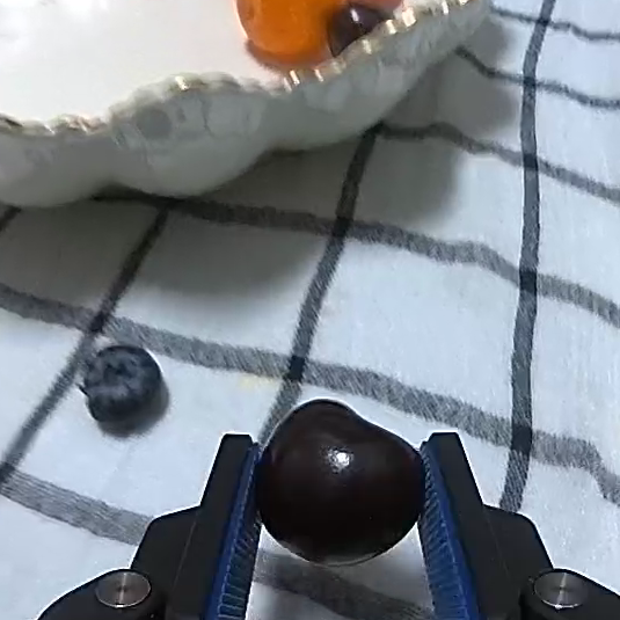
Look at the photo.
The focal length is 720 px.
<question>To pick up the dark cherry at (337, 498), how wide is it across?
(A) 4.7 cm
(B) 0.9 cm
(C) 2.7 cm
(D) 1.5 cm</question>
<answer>C</answer>
